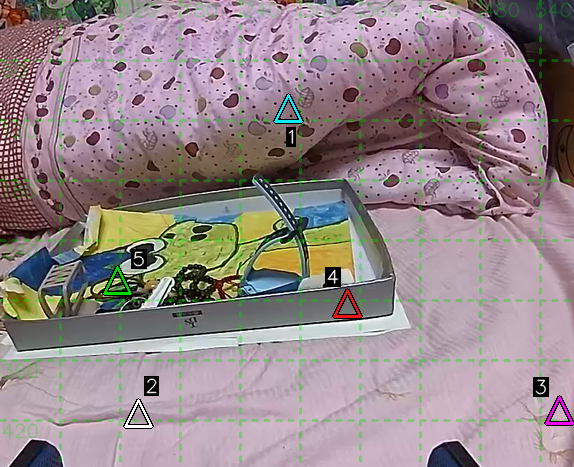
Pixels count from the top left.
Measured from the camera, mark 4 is 33.3 cm away.
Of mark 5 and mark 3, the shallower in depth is mark 3.
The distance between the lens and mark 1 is 48.6 cm.
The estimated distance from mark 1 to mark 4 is 25.3 cm.
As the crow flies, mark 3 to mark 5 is 41.8 cm.
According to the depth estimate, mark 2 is 25.9 cm from the camera.
